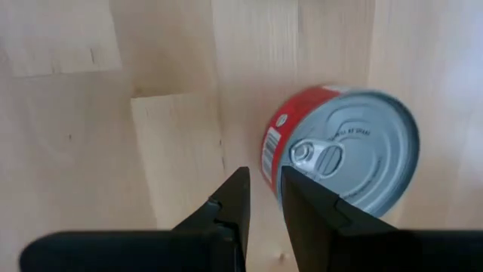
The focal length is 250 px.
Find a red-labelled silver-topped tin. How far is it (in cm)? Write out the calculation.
Pixel: (343, 152)
Endpoints: (264, 141), (417, 159)
Size in the image = sqrt((417 - 264)**2 + (159 - 141)**2) = 154 px
True size ~ 8.7 cm
Distance = focal length * true size / size in the image = 250 * 8.7 / 154 = 14.1 cm
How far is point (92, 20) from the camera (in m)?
0.112
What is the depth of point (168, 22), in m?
0.119
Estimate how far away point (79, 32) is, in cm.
11.2
